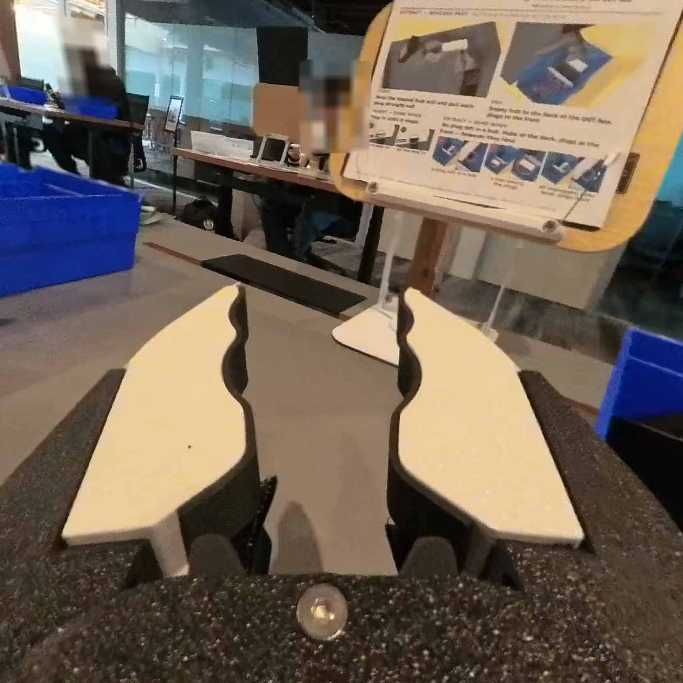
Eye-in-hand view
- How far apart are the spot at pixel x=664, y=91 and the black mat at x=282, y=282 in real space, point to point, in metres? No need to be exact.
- 0.48 m
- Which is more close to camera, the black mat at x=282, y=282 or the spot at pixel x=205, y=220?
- the black mat at x=282, y=282
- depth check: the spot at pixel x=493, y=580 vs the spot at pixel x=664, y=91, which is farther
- the spot at pixel x=664, y=91
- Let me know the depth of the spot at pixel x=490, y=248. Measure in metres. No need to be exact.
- 3.73 m
